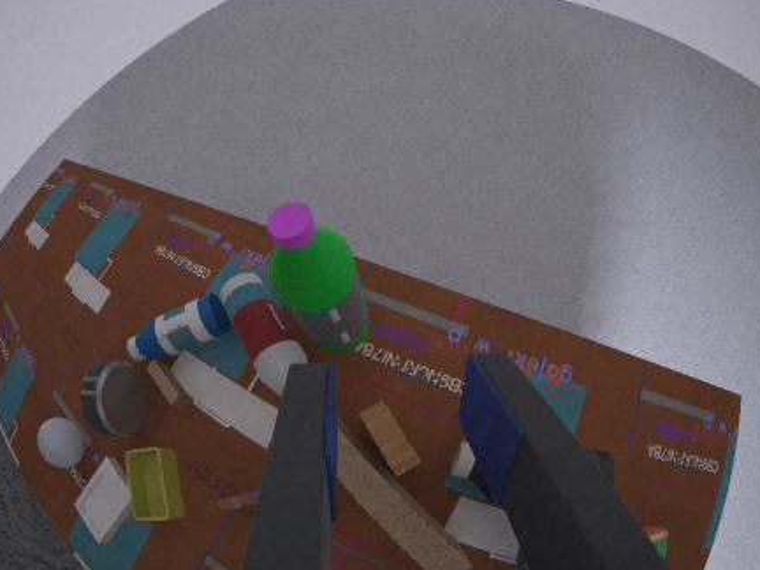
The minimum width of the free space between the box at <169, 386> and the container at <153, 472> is 1.9 inches.
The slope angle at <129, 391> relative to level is 90 deg.
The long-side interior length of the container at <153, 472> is 2.8 inches.
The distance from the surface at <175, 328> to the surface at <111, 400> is 4.2 inches.
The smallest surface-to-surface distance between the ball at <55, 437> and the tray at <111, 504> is 1.2 inches.
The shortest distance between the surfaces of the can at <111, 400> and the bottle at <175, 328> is 0.5 inches.
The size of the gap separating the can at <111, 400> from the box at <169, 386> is 0.5 inches.
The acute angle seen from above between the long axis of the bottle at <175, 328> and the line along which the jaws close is 20 deg.
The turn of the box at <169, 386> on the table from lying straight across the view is 39 deg.
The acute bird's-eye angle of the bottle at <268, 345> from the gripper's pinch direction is 59 deg.
